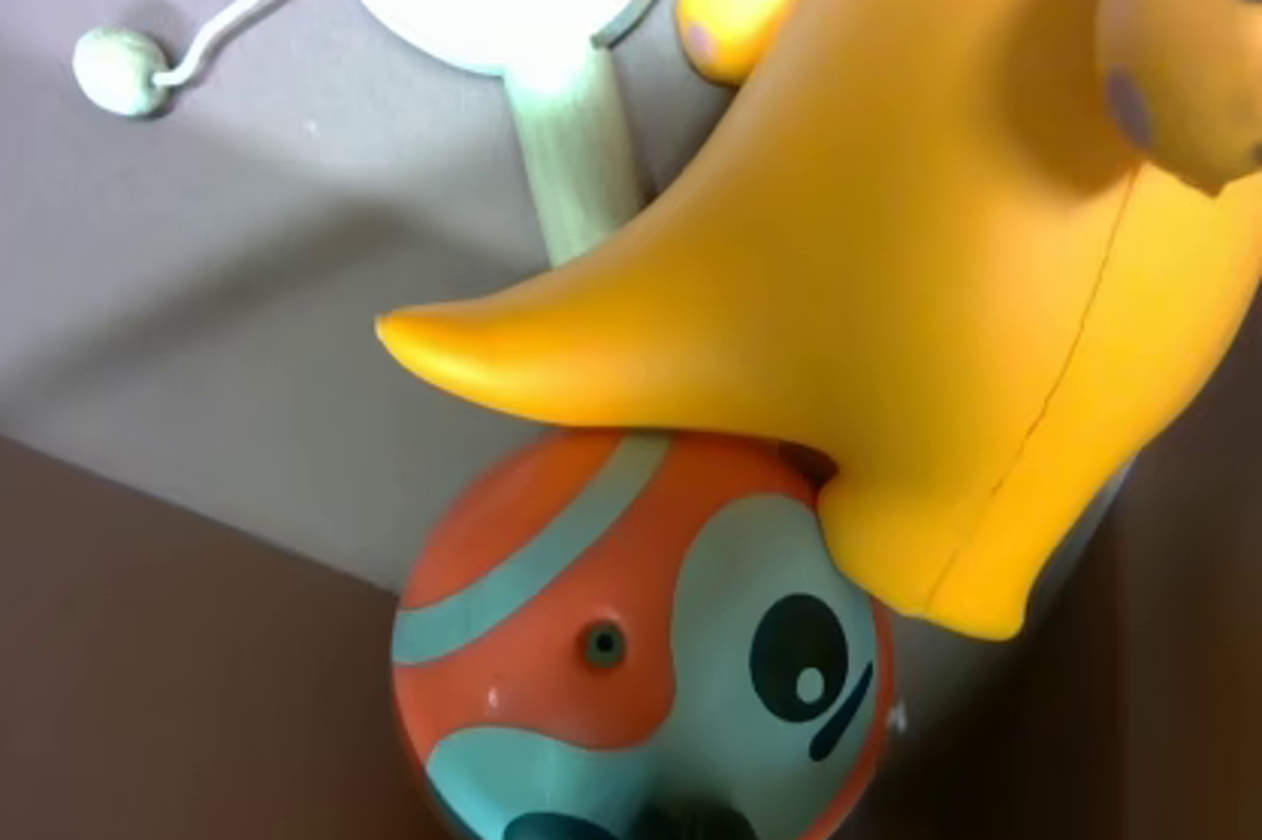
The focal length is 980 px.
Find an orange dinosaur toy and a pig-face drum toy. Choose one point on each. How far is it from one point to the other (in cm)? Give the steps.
Orange dinosaur toy: pixel (928, 285), depth ≈ 8.9 cm
Pig-face drum toy: pixel (644, 645), depth ≈ 9.5 cm
Difference across the image ≈ 4.2 cm
Depth difference = 9.5 - 8.9 = 0.6 cm
Straight-line distance = √(difference across the image² + depth difference²) = √(4.2² + 0.6²) = 4.2 cm
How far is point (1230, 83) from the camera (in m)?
0.067
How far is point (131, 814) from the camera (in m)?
0.103
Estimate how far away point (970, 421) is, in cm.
9.2
